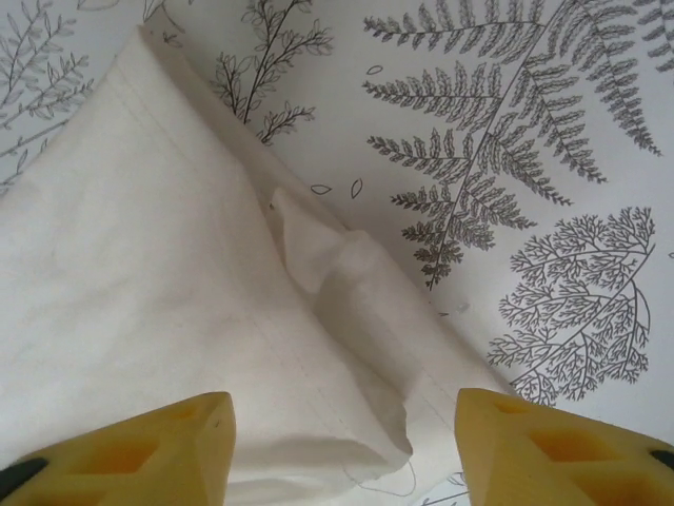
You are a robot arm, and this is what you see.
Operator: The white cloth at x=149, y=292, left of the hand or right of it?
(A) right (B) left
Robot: B
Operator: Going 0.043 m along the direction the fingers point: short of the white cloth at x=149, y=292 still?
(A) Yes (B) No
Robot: A
